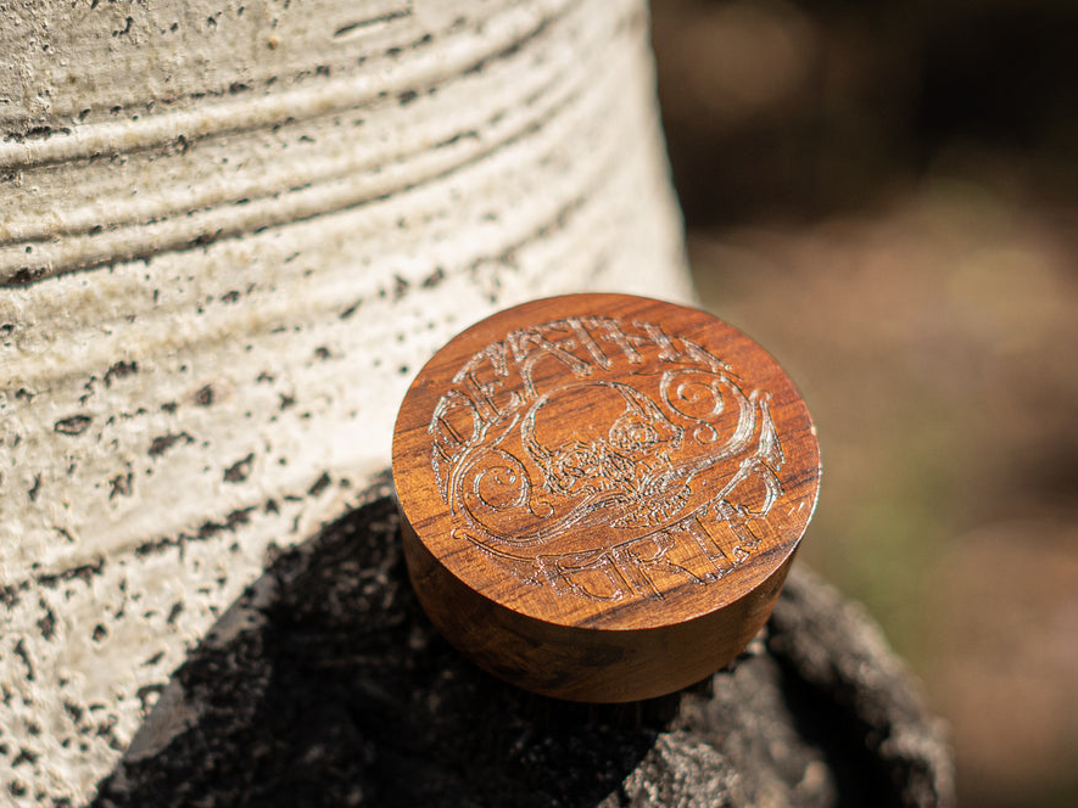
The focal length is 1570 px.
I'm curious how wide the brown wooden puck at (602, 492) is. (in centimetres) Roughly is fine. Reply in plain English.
Close to 6 cm.
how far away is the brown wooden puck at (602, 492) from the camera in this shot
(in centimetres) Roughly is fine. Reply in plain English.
The depth is 23 cm.
